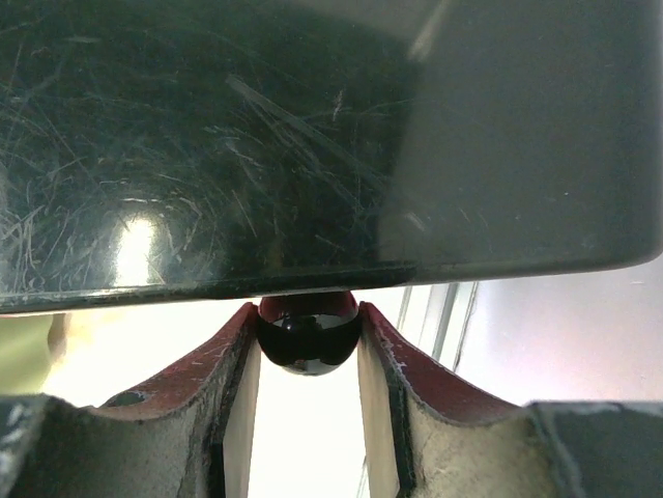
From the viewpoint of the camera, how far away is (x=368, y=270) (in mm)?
102

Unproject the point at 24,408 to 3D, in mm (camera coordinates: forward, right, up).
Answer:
(33, -23, -12)

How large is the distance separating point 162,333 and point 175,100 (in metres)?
0.221

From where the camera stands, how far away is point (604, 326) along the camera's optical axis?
0.306m

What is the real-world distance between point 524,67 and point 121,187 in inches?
3.63

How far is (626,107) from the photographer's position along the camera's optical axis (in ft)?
0.341

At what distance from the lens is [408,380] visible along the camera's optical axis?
0.277 feet

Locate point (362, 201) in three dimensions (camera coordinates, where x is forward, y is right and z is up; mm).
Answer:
(99, 7, 10)

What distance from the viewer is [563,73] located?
102 mm

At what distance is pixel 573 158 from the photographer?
104mm

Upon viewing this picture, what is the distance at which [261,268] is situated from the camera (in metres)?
0.099

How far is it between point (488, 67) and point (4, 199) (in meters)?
0.109

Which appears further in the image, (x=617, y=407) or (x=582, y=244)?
(x=582, y=244)

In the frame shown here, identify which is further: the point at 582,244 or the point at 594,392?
the point at 594,392

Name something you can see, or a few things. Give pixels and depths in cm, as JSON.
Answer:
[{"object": "black round knob", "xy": [308, 330], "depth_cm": 12.3}]

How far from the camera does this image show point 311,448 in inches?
11.59

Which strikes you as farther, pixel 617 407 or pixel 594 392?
pixel 594 392

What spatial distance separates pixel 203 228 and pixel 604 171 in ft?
0.303
